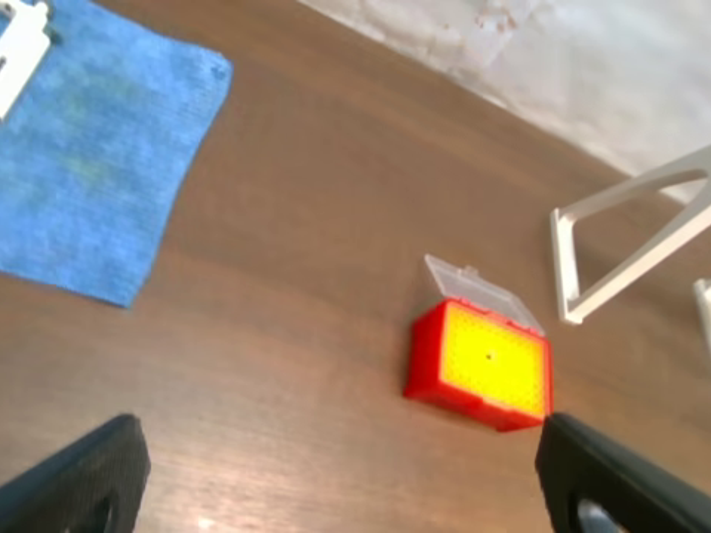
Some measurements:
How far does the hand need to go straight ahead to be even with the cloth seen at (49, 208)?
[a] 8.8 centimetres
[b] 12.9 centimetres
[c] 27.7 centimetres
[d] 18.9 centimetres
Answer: c
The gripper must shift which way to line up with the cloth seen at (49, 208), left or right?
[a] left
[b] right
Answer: a
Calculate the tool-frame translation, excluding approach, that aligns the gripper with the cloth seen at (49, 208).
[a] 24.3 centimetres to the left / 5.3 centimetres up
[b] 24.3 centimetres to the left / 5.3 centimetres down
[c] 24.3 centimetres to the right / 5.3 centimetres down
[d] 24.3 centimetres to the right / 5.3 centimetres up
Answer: b
